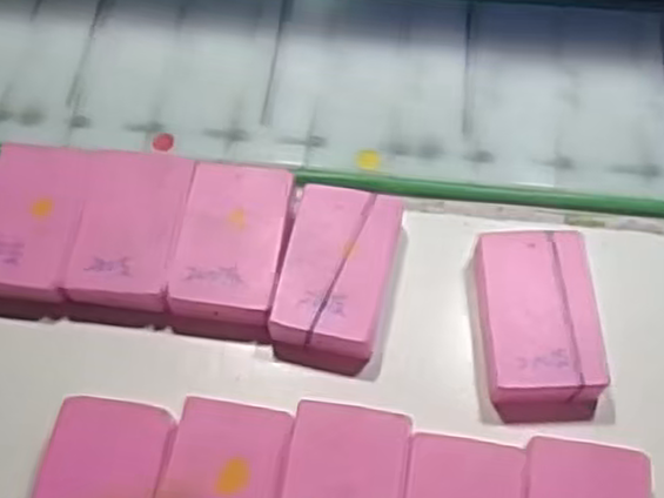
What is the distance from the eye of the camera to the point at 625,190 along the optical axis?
1.285ft

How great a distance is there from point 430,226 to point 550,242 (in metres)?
0.055

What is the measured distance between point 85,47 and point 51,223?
11.0cm

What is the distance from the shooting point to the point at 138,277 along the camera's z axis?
361mm

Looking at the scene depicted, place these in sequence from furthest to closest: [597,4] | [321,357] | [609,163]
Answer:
[597,4] > [609,163] > [321,357]

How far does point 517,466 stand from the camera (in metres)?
0.324

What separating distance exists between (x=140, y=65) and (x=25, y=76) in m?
0.057

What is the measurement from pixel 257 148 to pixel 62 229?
96mm

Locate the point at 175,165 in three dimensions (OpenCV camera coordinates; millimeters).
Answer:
(-70, -38, 385)

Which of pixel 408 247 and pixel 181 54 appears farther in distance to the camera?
pixel 181 54

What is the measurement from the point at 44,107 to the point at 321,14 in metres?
0.146

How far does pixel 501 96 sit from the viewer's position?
41.6 cm

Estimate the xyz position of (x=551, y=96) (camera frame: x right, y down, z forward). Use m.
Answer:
(0.106, -0.074, 0.417)

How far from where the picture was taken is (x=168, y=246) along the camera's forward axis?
0.366 metres

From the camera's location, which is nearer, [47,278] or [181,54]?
[47,278]

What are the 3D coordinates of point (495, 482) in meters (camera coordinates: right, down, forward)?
(0.061, 0.087, 0.320)

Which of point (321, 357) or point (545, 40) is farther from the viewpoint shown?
point (545, 40)

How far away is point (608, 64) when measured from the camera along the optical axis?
1.393 feet

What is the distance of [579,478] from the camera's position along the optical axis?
319mm

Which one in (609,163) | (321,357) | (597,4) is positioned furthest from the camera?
(597,4)

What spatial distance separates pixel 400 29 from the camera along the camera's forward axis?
0.434m

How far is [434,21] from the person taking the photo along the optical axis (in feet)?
1.434

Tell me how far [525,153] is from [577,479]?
155 mm
